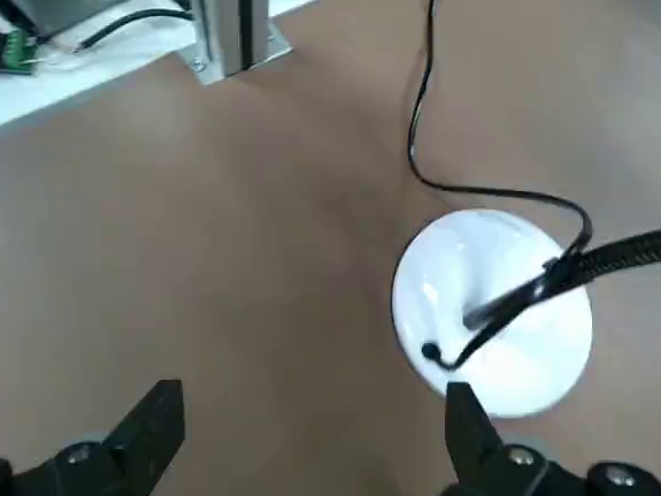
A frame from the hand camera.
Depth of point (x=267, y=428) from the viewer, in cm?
26.0 cm
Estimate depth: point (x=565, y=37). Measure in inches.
16.1 in
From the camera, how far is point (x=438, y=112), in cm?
35.8 cm
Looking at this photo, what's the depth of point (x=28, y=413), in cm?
24.6 cm
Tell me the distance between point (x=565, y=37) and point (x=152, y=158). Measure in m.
0.384 m
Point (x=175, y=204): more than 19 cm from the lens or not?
yes
